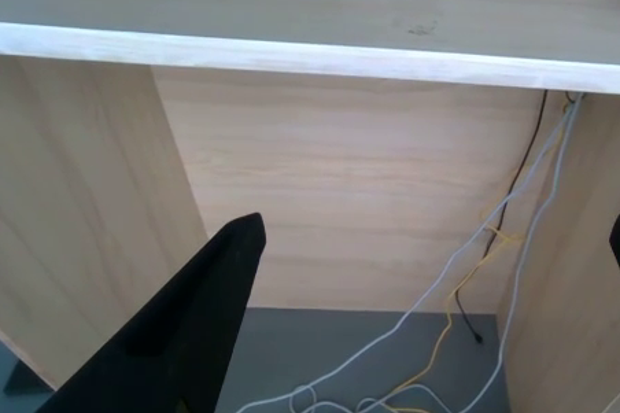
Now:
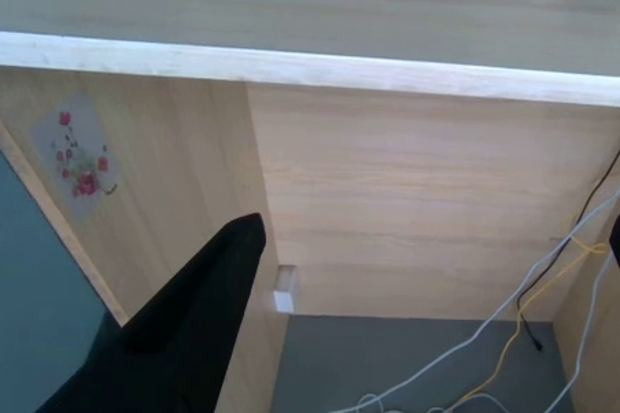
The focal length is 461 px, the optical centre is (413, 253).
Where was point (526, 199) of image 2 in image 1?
[447, 189]
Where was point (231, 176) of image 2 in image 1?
[129, 164]
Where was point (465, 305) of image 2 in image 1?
[405, 297]
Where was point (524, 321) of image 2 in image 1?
[462, 313]
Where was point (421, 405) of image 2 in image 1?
[354, 396]
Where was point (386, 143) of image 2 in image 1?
[298, 133]
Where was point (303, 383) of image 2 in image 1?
[239, 373]
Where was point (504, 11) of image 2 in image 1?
out of view
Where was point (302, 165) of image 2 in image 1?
[219, 155]
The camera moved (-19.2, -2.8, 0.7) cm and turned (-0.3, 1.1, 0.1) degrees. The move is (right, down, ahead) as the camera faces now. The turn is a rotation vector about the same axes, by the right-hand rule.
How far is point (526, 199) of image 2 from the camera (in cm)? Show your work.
Match in image 1: (447, 189)
Lens distortion: small
Without the rotation = (447, 189) rotated by (0.3, -1.1, -0.1) degrees = (438, 187)
Disparity in x = 438 - 526 = -88 px
Pixels from centre = 438 - 413 = 25 px
Depth = (focal length * move right - pixels from centre * move ahead) / disparity = (461 * (-19.2) - 25 * 0.7) / (-88) = (-8851.2 - 17.5) / (-88) = -8868.7 / (-88) = 100.8 cm
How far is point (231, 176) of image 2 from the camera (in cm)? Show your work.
Match in image 1: (129, 164)
Lens distortion: small
Without the rotation = (129, 164) rotated by (0.3, -1.1, -0.1) degrees = (116, 161)
Disparity in x = 116 - 231 = -115 px
Pixels from centre = 116 - 413 = -297 px
Depth = (focal length * move right - pixels from centre * move ahead) / disparity = (461 * (-19.2) - (-297) * 0.7) / (-115) = (-8851.2 - (-207.9)) / (-115) = -8643.3 / (-115) = 75.2 cm
